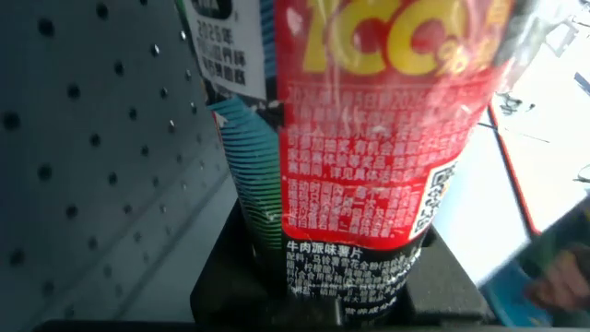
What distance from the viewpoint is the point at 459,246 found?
0.266m

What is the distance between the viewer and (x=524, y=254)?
0.170 m

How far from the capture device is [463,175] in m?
0.346
